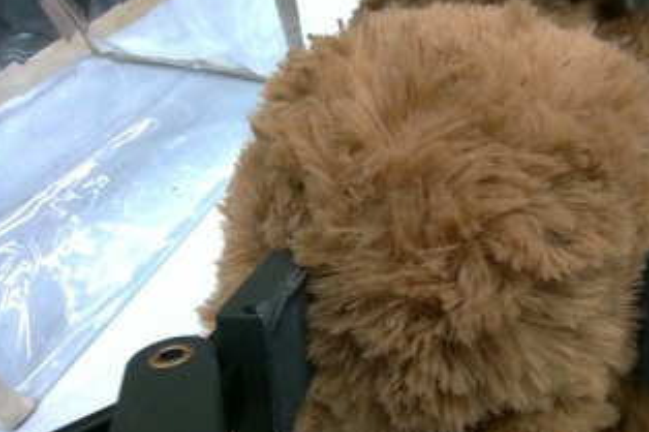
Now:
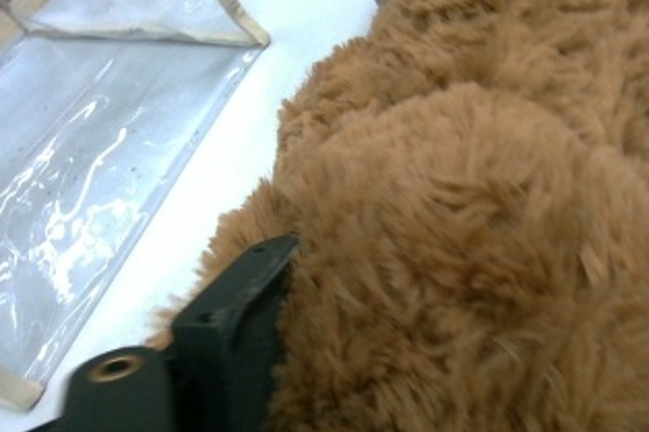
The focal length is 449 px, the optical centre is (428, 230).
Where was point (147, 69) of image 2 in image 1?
[203, 97]
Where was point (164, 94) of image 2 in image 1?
[216, 122]
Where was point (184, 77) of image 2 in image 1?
[238, 109]
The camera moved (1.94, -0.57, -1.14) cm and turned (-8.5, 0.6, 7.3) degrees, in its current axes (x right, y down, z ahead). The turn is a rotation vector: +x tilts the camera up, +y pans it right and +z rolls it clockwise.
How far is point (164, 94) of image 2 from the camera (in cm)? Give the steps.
In image 1: (216, 122)
Lens distortion: small
Corrected for the turn = (216, 122) rotated by (8.5, -0.6, -7.3) degrees = (184, 78)
Disparity in x = 184 − 164 = 20 px
Pixels from centre = 184 − 428 = -244 px
Depth = (focal length × move right − pixels from centre × move ahead) ÷ disparity = (449 × 1.94 − (-244) × (-1.14)) ÷ 20 = (871.06 − 278.16) ÷ 20 = 592.9 ÷ 20 = 29.6 cm
